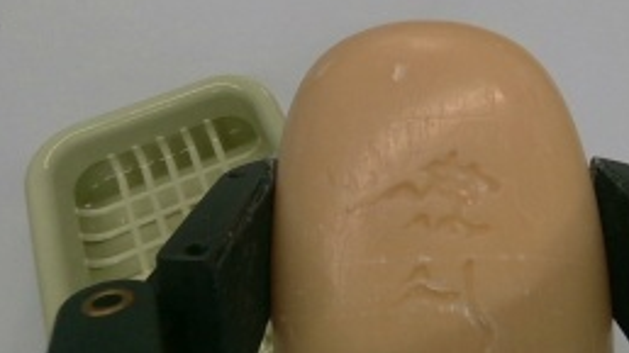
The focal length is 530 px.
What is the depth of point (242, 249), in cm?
7.5
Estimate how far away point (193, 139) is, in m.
0.19
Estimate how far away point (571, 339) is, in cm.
7.7
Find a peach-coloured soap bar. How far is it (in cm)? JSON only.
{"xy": [444, 310], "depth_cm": 7.4}
